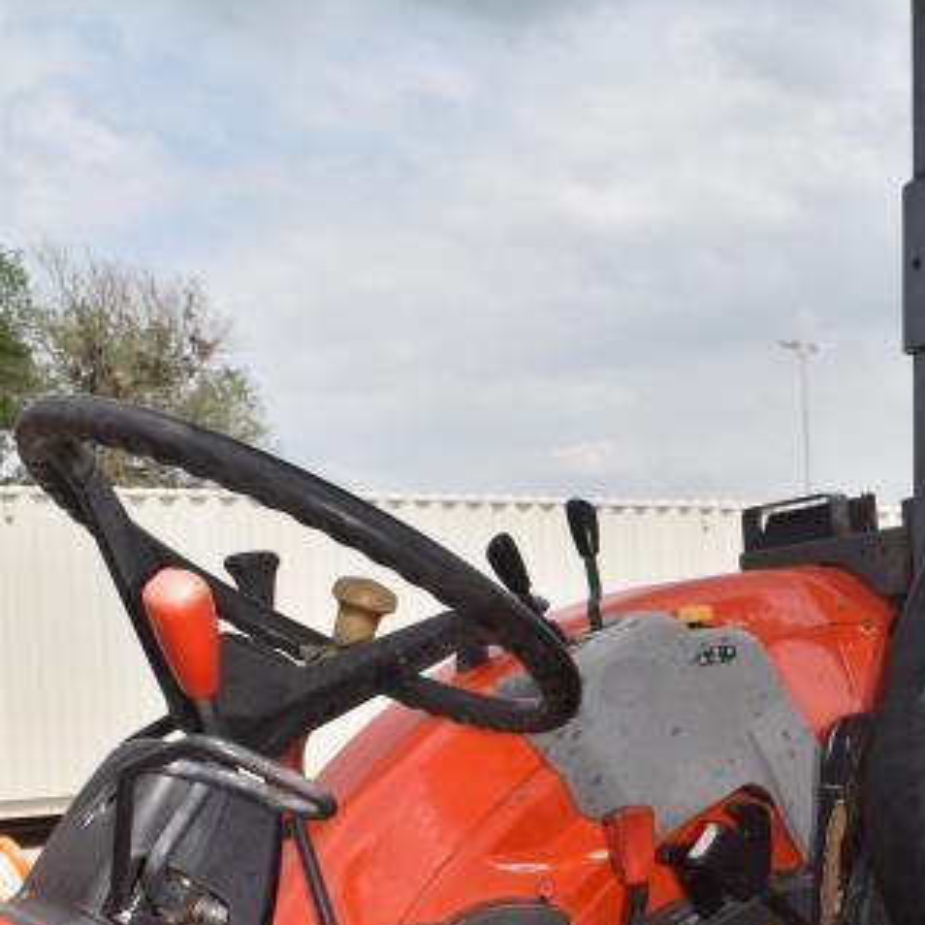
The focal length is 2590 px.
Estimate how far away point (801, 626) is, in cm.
256.2
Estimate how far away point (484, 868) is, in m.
2.304
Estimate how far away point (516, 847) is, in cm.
232.4
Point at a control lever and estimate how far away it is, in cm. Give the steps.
Pixel: (187, 635)
Endpoints: (167, 565), (213, 731)
Size in pixels = √((213 − 167)² + (731 − 565)²) = 172 px
True size ≈ 11.0 cm
Distance = focal length × true size / size in pixels = 2590 × 11.0 / 172 = 165.6 cm
